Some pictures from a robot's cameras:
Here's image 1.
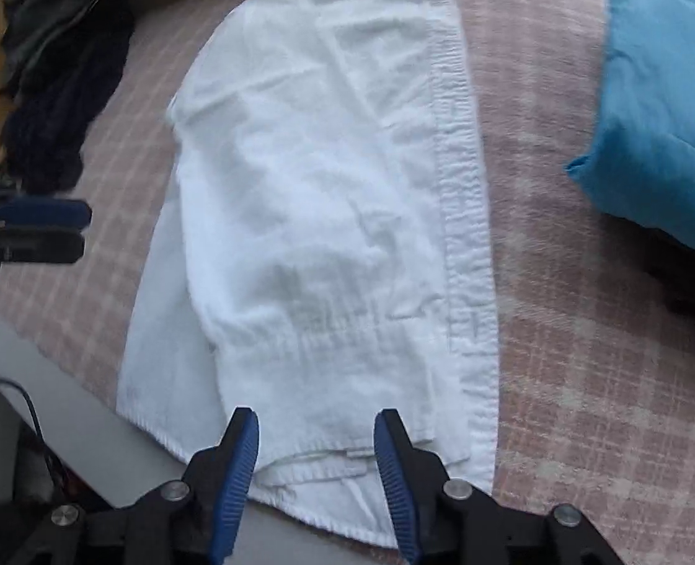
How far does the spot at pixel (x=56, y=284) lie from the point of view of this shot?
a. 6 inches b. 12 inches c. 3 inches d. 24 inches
b.
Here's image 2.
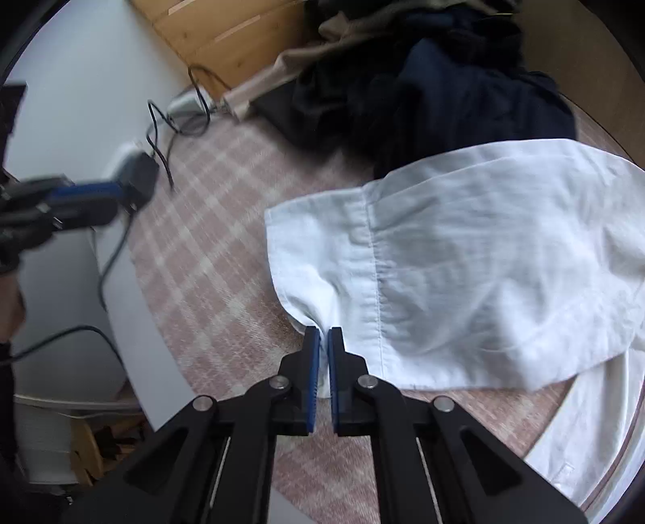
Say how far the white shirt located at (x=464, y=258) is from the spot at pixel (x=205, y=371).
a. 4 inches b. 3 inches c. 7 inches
c.
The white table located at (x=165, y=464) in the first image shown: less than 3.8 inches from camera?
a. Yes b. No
b.
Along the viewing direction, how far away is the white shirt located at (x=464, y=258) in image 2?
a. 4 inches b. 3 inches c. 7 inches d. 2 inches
a.
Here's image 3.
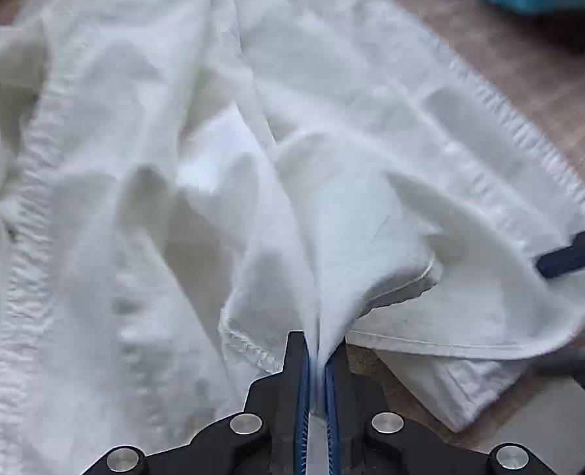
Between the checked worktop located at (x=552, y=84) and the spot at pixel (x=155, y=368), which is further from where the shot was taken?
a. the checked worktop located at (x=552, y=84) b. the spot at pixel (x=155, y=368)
a.
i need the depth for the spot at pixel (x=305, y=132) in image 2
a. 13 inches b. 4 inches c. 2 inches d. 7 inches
d.
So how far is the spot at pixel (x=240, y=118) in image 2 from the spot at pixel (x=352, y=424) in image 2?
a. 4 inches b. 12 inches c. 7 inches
b.
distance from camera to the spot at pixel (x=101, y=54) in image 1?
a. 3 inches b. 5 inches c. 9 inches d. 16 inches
d.
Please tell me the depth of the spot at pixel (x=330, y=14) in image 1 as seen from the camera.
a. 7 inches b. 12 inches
b.
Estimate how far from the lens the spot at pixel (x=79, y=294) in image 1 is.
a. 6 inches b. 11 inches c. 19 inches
b.
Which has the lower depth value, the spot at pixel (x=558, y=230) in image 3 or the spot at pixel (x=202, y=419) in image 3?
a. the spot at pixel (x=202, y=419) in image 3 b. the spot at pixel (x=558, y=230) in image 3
a.
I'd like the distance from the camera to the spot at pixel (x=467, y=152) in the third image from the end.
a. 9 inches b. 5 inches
a.
